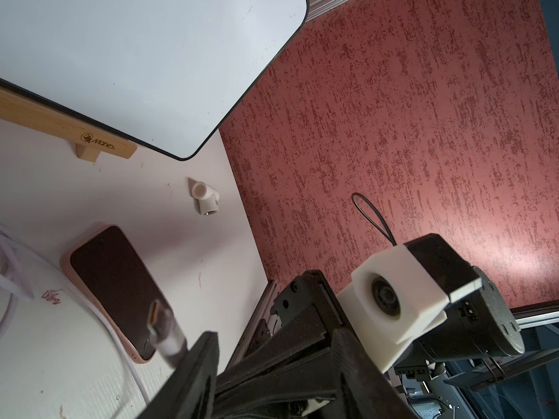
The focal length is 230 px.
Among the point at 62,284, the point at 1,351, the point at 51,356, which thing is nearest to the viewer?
the point at 1,351

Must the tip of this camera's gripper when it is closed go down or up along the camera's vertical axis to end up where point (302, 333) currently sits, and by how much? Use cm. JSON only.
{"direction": "down", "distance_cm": 2.5}

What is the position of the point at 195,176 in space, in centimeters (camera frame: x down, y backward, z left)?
(-6.9, -52.2, 18.8)

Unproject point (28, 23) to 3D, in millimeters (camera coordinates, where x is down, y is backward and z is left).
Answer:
(-125, -164, 180)

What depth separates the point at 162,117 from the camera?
30.3cm

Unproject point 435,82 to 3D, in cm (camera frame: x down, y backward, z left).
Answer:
(-34.8, -69.4, -45.7)

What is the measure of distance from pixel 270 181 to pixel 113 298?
1.953 feet

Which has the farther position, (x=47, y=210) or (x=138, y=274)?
(x=138, y=274)

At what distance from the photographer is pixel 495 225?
705 mm

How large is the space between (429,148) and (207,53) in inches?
27.15

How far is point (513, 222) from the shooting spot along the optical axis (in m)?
0.697

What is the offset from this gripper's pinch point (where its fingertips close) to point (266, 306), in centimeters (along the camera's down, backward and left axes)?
(21.3, -58.4, 3.8)

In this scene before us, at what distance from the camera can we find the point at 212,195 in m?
0.492

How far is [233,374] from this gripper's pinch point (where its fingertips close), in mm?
57

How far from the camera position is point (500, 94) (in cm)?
67.1

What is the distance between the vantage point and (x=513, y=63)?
658 millimetres

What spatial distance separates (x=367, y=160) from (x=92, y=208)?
0.700 m

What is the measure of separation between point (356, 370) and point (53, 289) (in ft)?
0.890

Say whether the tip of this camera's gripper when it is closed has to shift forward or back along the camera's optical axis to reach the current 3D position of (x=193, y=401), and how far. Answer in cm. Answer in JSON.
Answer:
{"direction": "back", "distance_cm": 2.7}

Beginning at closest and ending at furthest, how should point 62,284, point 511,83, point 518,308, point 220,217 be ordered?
point 62,284, point 220,217, point 511,83, point 518,308

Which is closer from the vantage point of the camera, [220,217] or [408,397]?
[408,397]

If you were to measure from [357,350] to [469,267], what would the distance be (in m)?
0.083

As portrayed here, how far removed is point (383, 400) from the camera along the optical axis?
0.202 feet

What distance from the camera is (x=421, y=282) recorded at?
11.3 centimetres

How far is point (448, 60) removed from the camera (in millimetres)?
683

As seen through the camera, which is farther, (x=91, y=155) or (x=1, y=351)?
(x=91, y=155)

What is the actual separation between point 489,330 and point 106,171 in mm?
417
